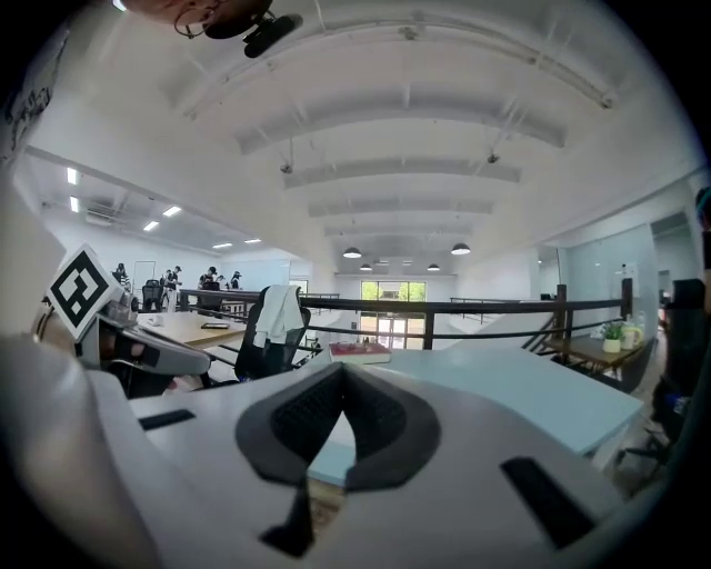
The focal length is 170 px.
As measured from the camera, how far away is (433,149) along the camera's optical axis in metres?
2.470

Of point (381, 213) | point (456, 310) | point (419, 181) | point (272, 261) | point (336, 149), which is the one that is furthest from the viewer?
point (272, 261)

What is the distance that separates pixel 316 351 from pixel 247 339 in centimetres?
52.4

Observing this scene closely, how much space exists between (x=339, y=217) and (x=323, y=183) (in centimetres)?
139.1

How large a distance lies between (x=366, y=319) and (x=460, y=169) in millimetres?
6148

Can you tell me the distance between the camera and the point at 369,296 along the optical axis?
664.7 centimetres

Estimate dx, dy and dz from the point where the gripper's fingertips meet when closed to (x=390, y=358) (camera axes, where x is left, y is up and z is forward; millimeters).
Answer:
(-195, -296, 620)

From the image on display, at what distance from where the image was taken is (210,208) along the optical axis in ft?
6.881

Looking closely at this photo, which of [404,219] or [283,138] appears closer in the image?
[283,138]

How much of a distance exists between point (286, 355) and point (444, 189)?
4.636 m

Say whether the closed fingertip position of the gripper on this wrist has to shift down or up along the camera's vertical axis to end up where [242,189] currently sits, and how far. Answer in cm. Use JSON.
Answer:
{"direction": "up", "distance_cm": 183.0}

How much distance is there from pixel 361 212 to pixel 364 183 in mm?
979

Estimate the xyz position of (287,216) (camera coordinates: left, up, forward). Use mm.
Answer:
(1605, 1719, 4014)

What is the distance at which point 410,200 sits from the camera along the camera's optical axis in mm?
4189

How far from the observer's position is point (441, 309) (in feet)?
3.408

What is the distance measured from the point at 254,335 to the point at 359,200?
435.2cm

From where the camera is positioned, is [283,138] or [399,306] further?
[283,138]

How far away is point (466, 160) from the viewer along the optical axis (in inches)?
100.38

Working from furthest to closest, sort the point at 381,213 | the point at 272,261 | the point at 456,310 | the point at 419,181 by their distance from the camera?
the point at 272,261 > the point at 381,213 > the point at 419,181 > the point at 456,310

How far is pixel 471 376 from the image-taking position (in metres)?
0.515

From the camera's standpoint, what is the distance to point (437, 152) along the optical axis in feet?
8.331

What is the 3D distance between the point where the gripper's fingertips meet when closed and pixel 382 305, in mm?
1055

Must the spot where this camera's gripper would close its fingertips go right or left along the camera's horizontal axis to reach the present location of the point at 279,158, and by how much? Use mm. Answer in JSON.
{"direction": "left", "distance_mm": 1367}

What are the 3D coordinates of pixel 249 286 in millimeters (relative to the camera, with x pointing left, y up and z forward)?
(3314, -107, 5089)

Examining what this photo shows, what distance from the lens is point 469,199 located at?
142.87 inches

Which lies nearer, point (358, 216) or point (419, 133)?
point (419, 133)

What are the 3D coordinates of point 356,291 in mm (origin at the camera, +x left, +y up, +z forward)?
(-254, -353, 6713)
